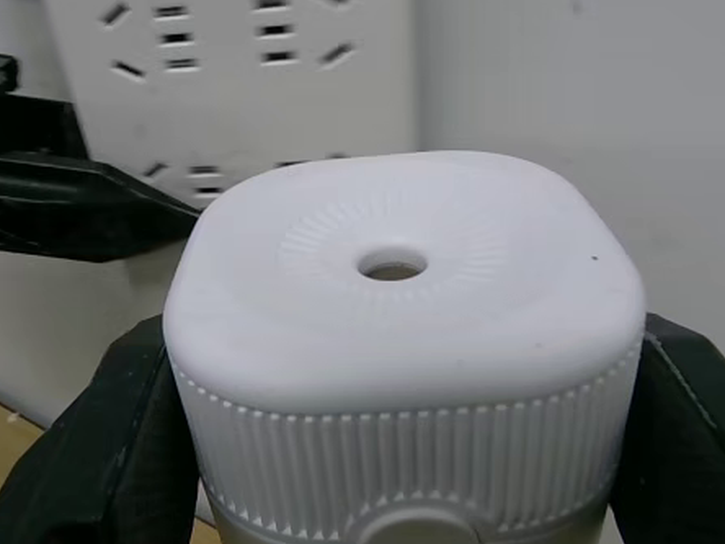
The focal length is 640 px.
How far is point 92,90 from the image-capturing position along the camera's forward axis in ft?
0.525

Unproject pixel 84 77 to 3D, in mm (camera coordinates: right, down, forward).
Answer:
(-72, -50, 159)

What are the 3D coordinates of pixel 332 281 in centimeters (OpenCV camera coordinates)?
(-0.3, 0.1, 7.5)

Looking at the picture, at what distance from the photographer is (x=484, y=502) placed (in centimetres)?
6.9

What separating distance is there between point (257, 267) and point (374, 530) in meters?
0.033

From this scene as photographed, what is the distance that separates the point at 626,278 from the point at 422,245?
0.025 metres

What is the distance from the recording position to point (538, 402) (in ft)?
0.211

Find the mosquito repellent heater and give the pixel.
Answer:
[397,370]

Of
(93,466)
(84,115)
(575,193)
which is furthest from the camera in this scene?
(84,115)

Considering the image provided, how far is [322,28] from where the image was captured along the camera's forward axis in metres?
0.150

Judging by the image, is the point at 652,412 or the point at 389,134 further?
the point at 389,134

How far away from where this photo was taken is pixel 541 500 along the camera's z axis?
71 millimetres

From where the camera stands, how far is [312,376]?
0.062 meters

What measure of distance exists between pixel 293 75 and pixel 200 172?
3.7 cm

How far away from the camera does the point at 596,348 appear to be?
0.065m

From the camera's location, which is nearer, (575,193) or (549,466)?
(549,466)

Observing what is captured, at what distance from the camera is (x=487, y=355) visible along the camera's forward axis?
2.50 inches
